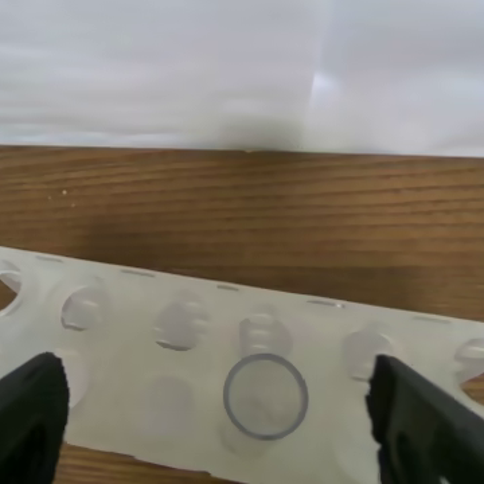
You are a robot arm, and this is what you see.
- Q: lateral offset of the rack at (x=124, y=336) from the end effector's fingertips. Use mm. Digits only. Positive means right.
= -32
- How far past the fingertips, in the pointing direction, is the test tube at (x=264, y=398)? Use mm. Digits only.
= 16
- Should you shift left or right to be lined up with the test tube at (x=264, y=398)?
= right
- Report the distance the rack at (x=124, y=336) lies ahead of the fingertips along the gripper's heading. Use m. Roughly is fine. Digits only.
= 0.03
